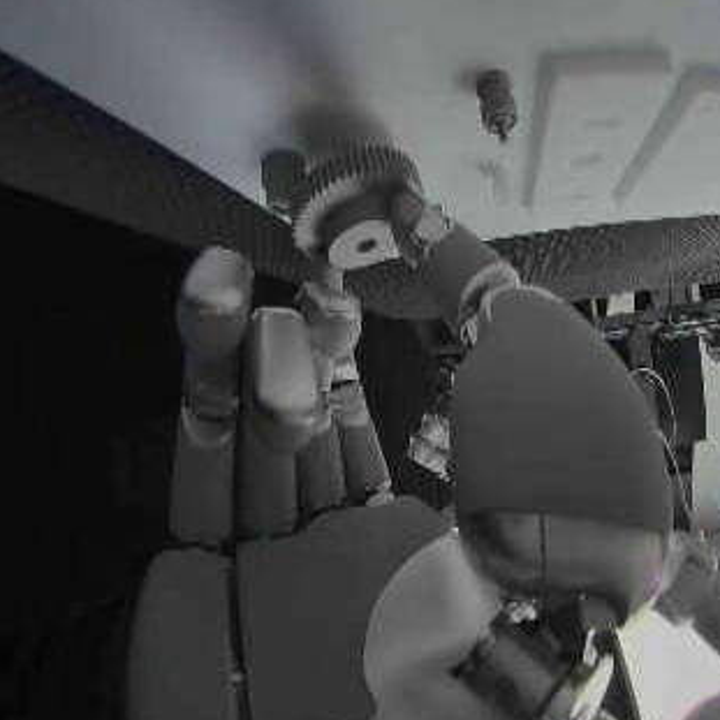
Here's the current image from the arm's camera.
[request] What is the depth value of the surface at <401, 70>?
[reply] 8.8cm.
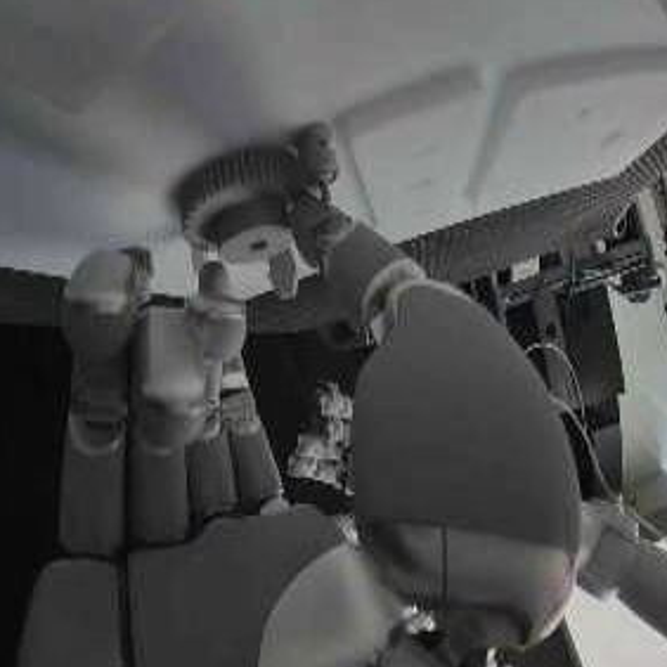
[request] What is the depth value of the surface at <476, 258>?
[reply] 41.8cm.
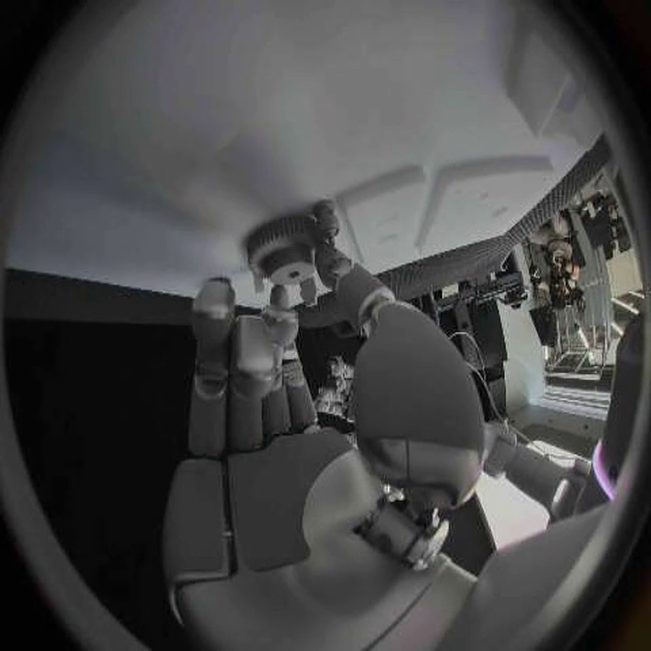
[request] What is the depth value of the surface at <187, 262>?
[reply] 10.8cm.
